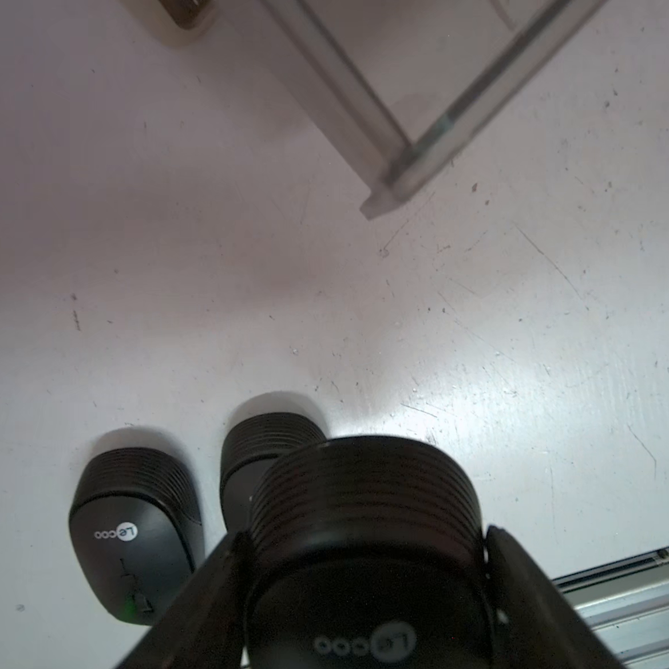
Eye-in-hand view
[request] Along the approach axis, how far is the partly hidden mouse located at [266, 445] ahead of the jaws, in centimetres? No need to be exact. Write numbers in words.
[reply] Eight centimetres.
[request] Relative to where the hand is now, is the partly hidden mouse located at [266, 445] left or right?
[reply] Left.
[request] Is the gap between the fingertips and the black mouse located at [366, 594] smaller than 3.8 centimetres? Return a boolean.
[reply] True
